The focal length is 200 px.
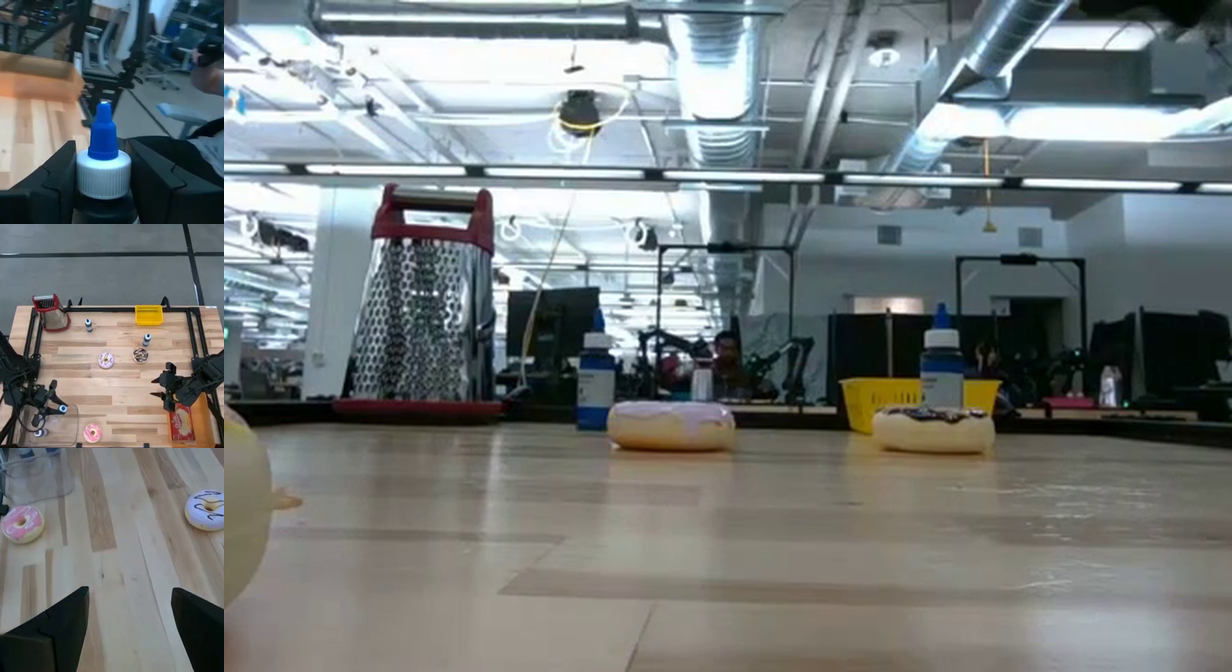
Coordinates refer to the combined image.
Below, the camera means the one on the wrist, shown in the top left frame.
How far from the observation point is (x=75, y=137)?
18.14 inches

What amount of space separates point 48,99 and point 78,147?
0.204m

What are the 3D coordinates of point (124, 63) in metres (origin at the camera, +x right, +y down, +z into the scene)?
(0.047, -0.198, 0.847)

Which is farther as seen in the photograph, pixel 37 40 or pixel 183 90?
pixel 183 90

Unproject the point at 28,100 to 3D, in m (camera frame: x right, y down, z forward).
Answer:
(-0.232, -0.032, 0.532)

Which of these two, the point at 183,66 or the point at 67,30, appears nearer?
the point at 67,30

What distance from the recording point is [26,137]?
0.405 metres

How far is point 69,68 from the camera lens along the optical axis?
27.78 inches

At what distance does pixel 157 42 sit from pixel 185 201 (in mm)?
4760

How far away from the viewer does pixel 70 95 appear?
1.897 feet

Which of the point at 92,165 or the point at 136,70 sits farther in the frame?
the point at 136,70

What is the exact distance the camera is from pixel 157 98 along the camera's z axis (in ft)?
11.913

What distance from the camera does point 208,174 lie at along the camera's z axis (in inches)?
29.56

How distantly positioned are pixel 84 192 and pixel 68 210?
1.0 cm

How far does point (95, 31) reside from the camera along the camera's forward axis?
8.944 ft

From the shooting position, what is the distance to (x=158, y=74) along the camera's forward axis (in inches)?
178.03

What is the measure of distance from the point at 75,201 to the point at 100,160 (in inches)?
0.85

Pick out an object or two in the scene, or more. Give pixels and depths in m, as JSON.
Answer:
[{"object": "small bottle", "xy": [101, 163], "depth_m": 0.086}, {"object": "white cap", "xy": [101, 177], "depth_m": 0.083}]
